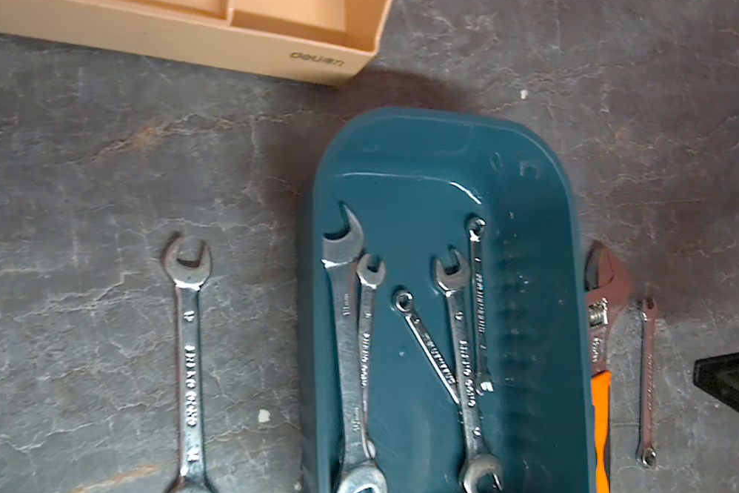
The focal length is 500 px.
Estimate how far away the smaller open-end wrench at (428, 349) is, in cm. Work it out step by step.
Physical span ≈ 8.2 cm
Opposite edges: (396, 288), (457, 404)
Apparent span = √((457 - 396)² + (404 - 288)²) = 131 px
Depth = focal length · physical span / apparent span = 500 · 8.2 / 131 = 31.3 cm
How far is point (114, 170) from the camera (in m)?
0.27
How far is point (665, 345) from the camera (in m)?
0.40
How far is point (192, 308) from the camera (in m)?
0.28
